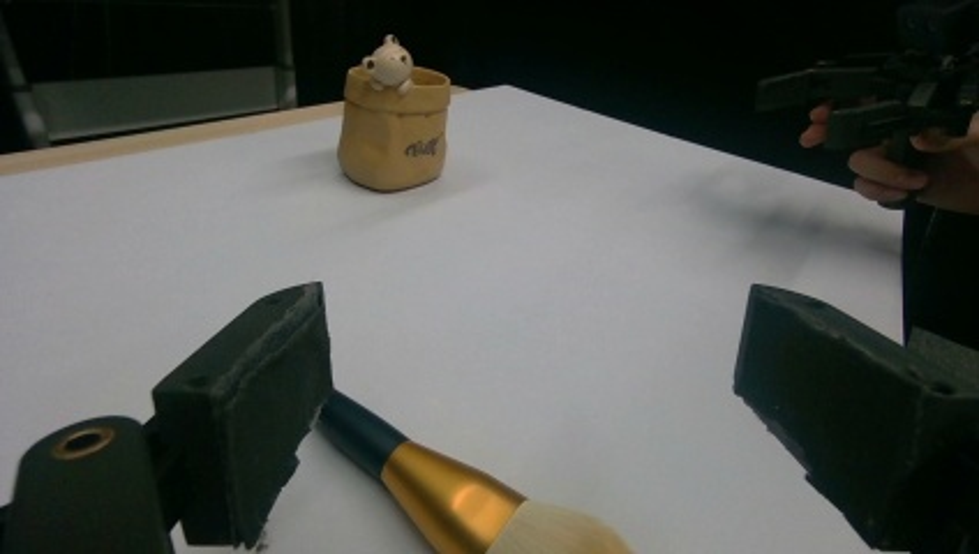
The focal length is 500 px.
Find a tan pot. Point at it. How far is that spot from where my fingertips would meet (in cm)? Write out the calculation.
Where the fingertips would meet: at (532, 310), depth ≈ 11.4 cm
Tan pot: at (393, 132), depth ≈ 35.5 cm
Forward = object depth - fingertip depth = 35.5 - 11.4 = 24.1 cm
Right of the fingertips ≈ -7.8 cm
Down from the fingertips ≈ -11.0 cm
Straight-line distance = √(forward² + right² + down²) = √(24.1² + (-7.8)² + (-11.0)²) = 27.6 cm
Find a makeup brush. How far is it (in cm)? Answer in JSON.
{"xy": [474, 518], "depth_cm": 15.3}
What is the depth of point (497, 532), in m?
0.149
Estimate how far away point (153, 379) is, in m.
0.206
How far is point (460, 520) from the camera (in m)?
0.152
